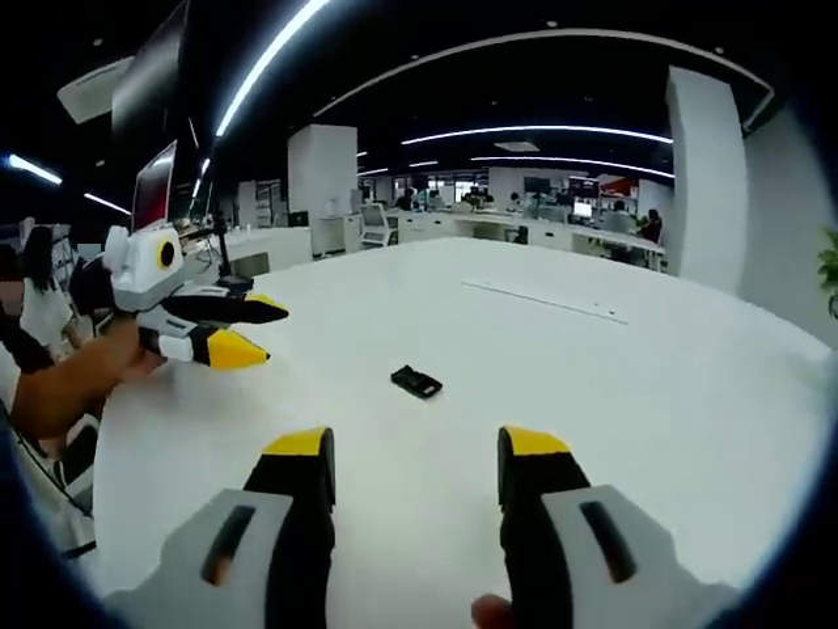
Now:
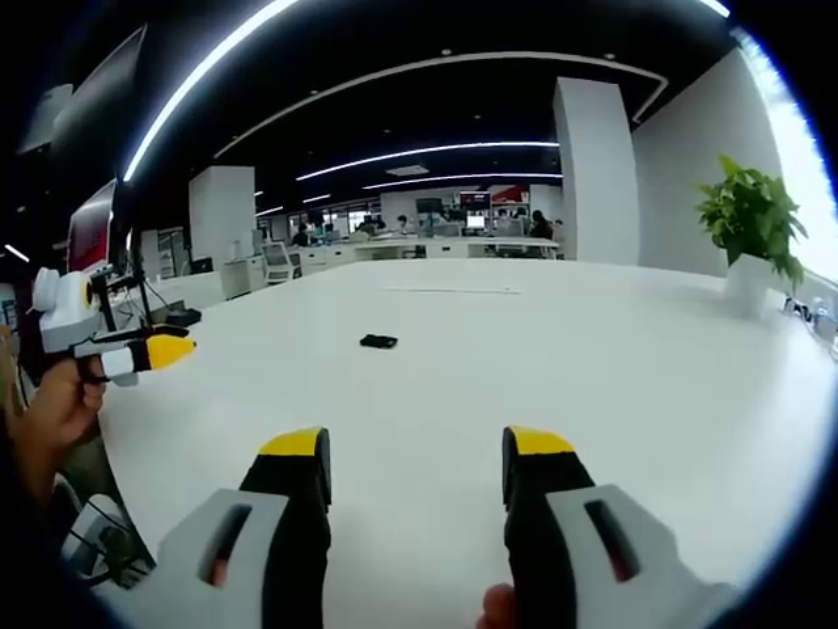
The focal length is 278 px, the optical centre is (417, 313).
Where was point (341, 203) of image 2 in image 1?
[448, 171]
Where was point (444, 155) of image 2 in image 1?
[554, 135]
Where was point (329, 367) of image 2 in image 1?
[334, 407]
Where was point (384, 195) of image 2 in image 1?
[492, 169]
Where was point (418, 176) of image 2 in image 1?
[527, 153]
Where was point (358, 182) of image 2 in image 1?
[466, 152]
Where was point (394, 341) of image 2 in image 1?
[434, 385]
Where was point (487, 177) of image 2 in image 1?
[597, 165]
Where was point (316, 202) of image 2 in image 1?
[422, 167]
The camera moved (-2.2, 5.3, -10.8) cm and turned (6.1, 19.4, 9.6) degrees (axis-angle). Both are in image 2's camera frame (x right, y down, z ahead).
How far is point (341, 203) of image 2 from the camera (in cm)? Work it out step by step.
Match in image 1: (448, 171)
Lens distortion: too large to triangulate
Depth ≈ 524.5 cm
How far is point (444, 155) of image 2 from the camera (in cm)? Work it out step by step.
Match in image 1: (554, 135)
Lens distortion: too large to triangulate
Depth ≈ 470.1 cm
